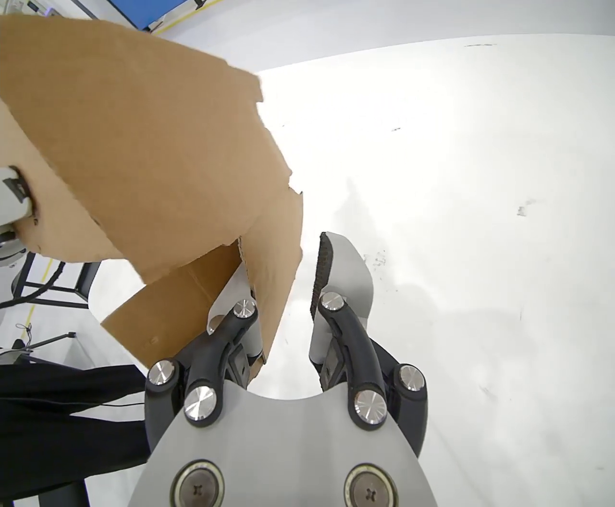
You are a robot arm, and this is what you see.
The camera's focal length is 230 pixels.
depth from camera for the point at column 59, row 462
52 centimetres
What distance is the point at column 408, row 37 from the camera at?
116 centimetres
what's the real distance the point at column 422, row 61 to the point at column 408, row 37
133 centimetres
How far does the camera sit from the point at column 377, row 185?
27 centimetres
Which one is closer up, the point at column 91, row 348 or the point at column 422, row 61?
the point at column 422, row 61
